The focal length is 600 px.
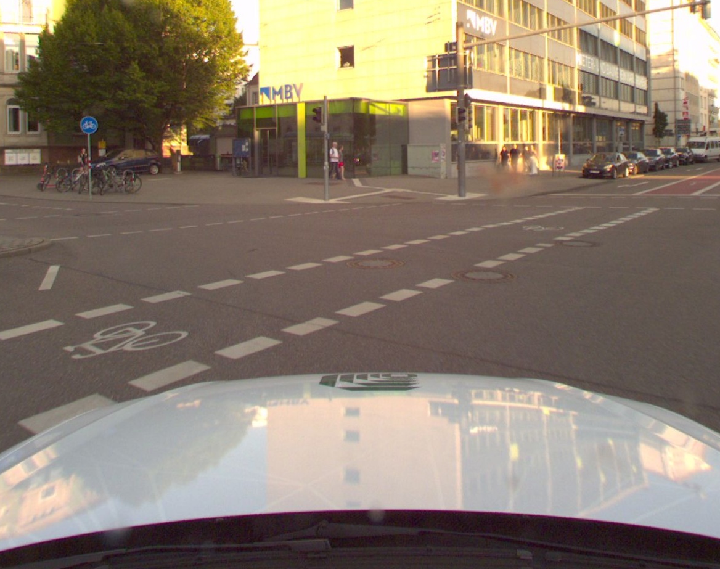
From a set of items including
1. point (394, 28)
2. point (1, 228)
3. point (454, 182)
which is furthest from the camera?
point (394, 28)

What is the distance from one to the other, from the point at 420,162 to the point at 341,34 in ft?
29.6

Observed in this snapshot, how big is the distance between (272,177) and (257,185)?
4.55 metres

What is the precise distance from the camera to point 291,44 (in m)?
34.6

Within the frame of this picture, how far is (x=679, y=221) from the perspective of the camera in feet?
41.2

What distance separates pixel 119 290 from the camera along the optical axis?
690 centimetres

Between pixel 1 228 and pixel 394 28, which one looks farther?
pixel 394 28

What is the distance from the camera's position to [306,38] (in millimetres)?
33806

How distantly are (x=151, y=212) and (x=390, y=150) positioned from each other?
52.3 feet

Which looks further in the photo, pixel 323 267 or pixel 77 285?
pixel 323 267

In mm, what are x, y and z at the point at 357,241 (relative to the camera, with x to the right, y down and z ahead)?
(-46, -743, 10360)

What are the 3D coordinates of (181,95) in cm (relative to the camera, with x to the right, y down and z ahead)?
(-1099, -1128, 3508)

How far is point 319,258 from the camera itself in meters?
8.53

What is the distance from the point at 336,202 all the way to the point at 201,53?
20103 mm

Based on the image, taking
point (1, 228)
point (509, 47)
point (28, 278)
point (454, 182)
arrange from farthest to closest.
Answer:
point (509, 47), point (454, 182), point (1, 228), point (28, 278)

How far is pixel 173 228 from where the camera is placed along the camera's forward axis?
12.8 m

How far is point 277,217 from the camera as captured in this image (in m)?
15.1

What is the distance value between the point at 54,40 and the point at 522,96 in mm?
27329

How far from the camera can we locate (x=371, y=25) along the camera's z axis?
30949mm

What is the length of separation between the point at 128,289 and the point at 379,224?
6.79 meters

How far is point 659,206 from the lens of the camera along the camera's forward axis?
16010 mm

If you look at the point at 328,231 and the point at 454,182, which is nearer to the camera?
the point at 328,231

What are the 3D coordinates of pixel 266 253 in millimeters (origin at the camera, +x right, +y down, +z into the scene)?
(-1393, -465, 8993)
